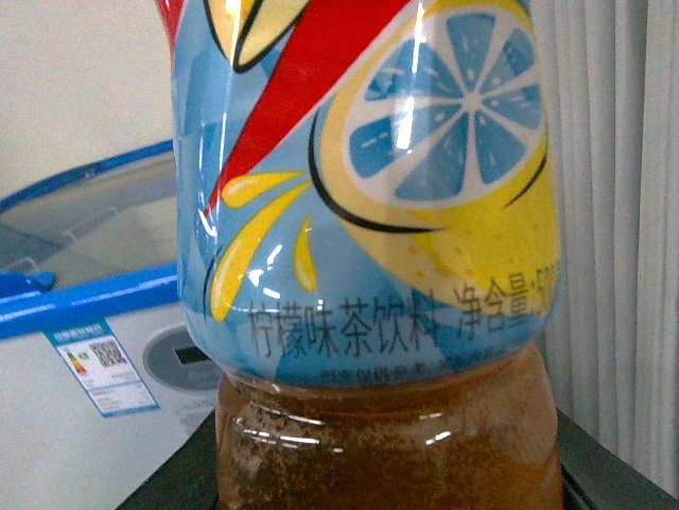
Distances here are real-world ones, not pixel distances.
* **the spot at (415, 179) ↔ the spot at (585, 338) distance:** 0.607 m
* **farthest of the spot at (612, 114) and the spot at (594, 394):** The spot at (594, 394)
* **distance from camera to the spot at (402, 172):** 0.063 m
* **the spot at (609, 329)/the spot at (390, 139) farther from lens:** The spot at (609, 329)
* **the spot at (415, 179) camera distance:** 0.063 m
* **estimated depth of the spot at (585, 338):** 0.566 m
